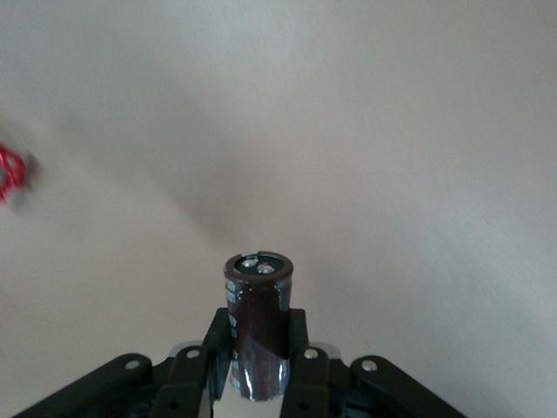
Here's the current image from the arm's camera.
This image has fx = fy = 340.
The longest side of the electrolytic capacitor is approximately 6.6 cm.
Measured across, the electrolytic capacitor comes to 2.5 cm.
